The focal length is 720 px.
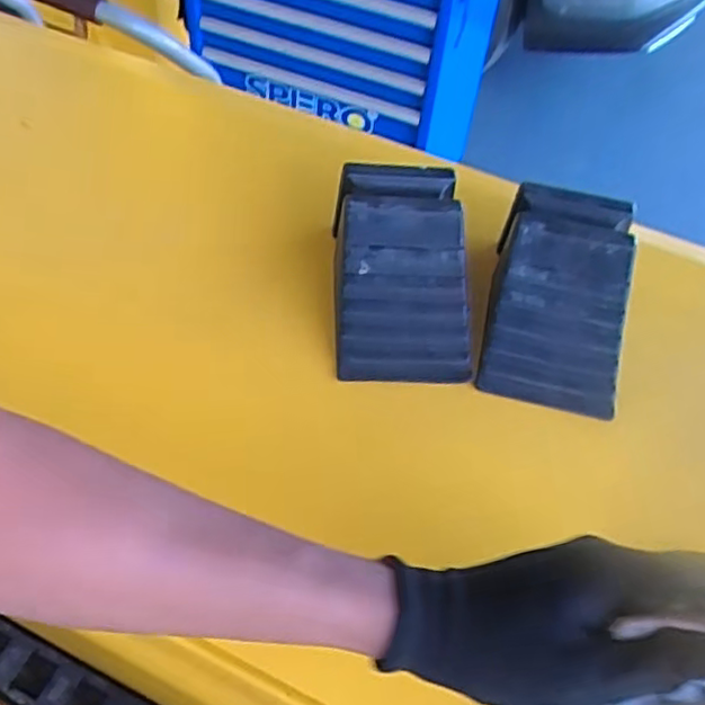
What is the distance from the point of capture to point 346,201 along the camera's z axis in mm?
555

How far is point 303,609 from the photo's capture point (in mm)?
326

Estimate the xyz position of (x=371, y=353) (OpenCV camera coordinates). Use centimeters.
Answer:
(1.3, 0.0, 52.4)

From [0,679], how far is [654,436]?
0.492m

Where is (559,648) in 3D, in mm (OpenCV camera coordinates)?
(88, 126, 308)

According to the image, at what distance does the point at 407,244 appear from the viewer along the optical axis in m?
0.547

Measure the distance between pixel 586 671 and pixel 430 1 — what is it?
1.695 m

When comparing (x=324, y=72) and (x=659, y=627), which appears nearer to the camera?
(x=659, y=627)

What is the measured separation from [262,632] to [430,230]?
327 mm

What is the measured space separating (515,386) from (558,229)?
127mm

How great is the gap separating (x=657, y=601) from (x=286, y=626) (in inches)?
6.36

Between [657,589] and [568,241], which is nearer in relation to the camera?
[657,589]

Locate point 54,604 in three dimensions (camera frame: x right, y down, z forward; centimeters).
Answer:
(-12.8, 10.8, 31.1)

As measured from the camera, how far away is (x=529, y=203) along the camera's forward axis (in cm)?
57.4

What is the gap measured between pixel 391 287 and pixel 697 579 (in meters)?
0.299

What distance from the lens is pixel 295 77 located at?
1811 mm

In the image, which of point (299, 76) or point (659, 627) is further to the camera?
point (299, 76)

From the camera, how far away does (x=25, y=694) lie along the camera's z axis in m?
0.496

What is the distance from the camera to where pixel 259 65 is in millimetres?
1848

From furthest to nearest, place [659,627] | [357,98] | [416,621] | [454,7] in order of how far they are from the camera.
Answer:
[357,98]
[454,7]
[416,621]
[659,627]

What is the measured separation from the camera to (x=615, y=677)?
299mm

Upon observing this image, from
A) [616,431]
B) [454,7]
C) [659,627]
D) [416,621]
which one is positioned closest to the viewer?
[659,627]

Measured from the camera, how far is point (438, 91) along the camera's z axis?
1876 mm
